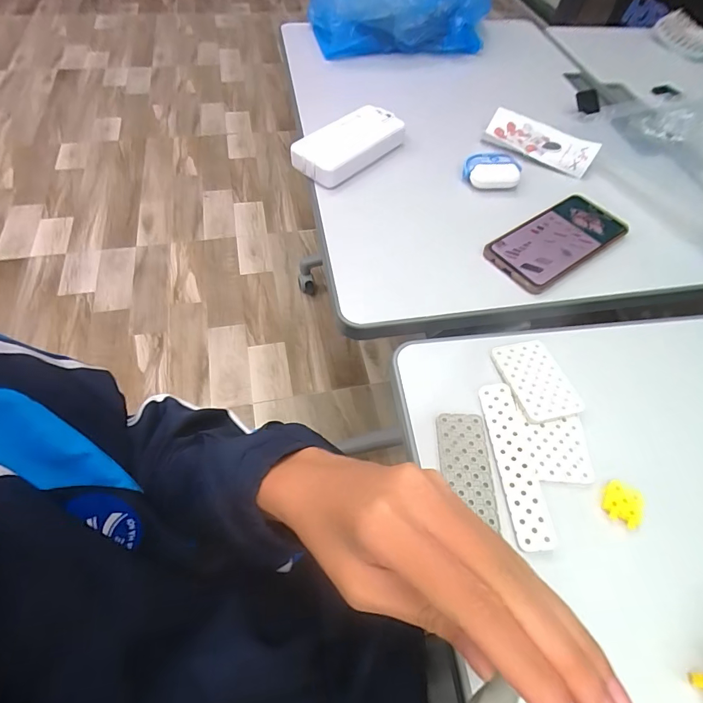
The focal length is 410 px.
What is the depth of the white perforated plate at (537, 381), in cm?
34.6
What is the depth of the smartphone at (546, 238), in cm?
43.6
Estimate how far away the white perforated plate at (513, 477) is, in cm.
30.9
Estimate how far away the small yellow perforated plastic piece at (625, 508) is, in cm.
29.7
